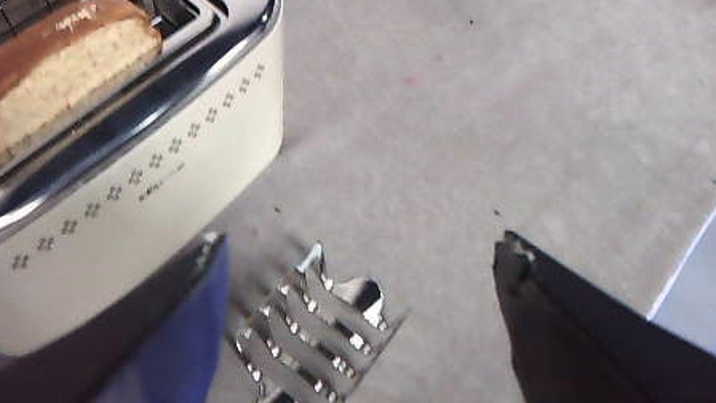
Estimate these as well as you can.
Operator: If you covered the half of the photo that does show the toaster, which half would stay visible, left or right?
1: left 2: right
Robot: 2: right
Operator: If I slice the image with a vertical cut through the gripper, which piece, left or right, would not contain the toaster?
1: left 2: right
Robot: 2: right
